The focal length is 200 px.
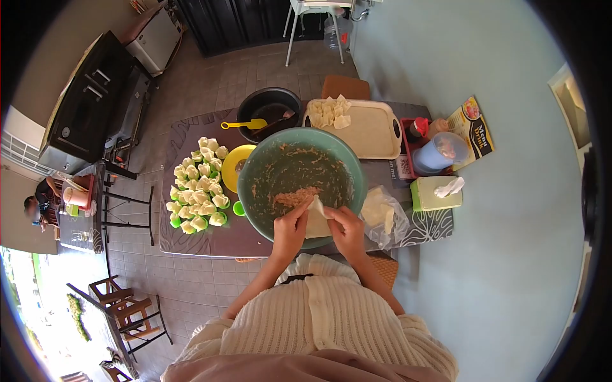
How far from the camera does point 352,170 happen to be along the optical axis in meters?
0.558

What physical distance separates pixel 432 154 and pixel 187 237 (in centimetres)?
97.4

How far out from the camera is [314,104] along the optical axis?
0.691 m

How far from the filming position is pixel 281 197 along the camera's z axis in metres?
0.659

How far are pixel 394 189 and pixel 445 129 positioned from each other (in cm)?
31.1

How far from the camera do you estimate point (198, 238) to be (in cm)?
65.6

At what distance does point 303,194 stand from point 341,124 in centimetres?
30.2

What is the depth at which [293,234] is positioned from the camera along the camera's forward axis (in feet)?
1.168

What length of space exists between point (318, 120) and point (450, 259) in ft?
2.714

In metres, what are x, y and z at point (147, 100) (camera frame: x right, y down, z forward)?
(-1.799, -1.153, 1.611)

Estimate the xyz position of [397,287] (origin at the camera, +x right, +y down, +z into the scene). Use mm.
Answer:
(690, 632, 1140)

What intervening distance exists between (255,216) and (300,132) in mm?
280

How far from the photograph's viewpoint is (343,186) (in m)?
0.634

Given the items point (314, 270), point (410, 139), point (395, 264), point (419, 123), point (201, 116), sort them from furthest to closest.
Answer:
point (395, 264), point (201, 116), point (410, 139), point (419, 123), point (314, 270)

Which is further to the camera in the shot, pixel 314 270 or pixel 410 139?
pixel 410 139

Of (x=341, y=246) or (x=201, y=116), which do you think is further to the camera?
(x=201, y=116)

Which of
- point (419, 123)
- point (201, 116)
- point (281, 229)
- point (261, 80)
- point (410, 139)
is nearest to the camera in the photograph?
point (281, 229)

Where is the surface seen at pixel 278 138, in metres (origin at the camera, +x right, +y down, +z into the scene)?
(-0.060, -0.175, 0.572)

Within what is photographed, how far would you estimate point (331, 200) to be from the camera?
26.06 inches

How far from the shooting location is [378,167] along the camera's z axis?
0.676 m

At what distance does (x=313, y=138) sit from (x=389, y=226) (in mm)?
388

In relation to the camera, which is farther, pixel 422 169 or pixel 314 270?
pixel 422 169

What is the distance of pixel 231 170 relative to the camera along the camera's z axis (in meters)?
0.677
